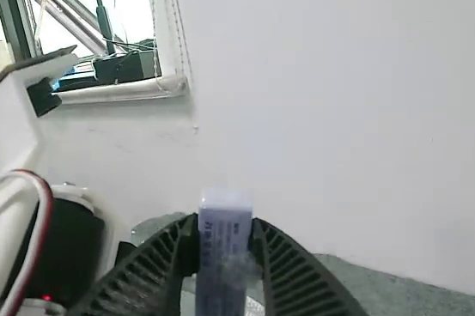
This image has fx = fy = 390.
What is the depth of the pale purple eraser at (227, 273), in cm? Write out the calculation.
Real span ≈ 1.6 cm
Opposite edges: (198, 272), (246, 274)
Span in pixels = √((246 - 198)² + (274 - 272)²) = 48 px
Depth = focal length × real span / span in pixels = 390 × 1.6 / 48 = 13.0 cm
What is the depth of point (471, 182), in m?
0.412
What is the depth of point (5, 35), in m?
1.118
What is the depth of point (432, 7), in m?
0.392
